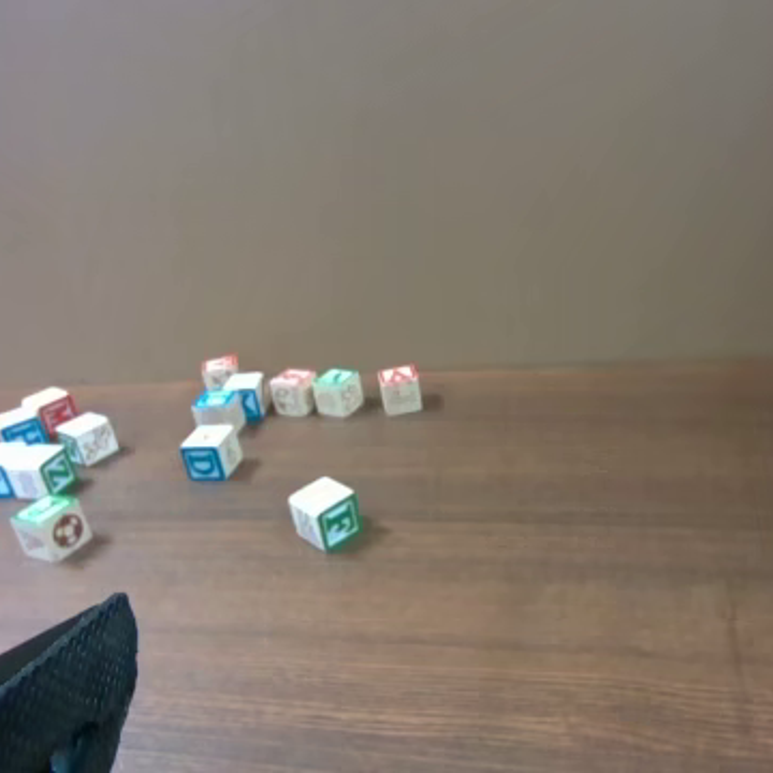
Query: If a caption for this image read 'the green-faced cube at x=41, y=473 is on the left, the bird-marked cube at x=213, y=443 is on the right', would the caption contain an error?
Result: no
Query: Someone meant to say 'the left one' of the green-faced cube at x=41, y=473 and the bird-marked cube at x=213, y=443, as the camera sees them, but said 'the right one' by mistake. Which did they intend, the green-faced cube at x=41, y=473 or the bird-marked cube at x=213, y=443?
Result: the green-faced cube
